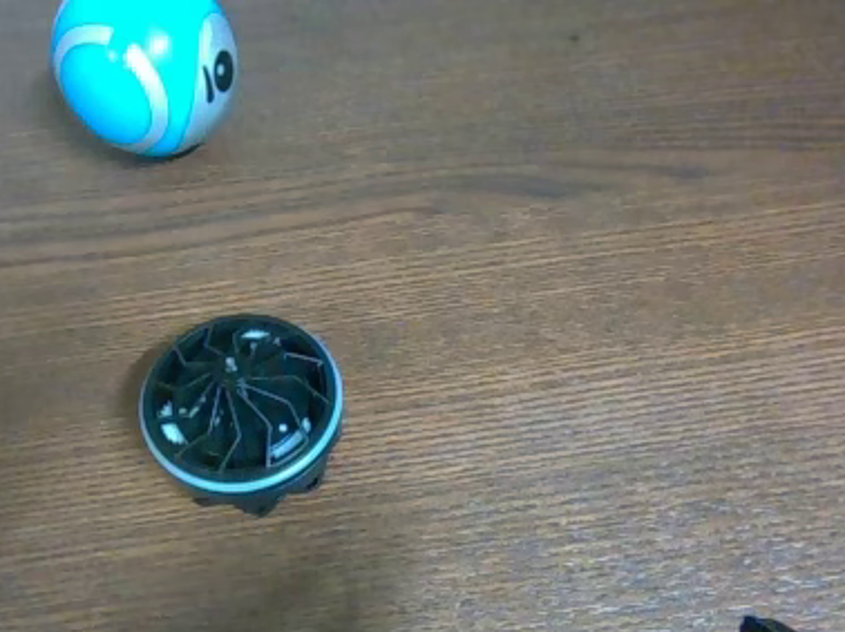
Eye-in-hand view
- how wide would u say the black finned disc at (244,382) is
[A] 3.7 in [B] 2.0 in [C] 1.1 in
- B
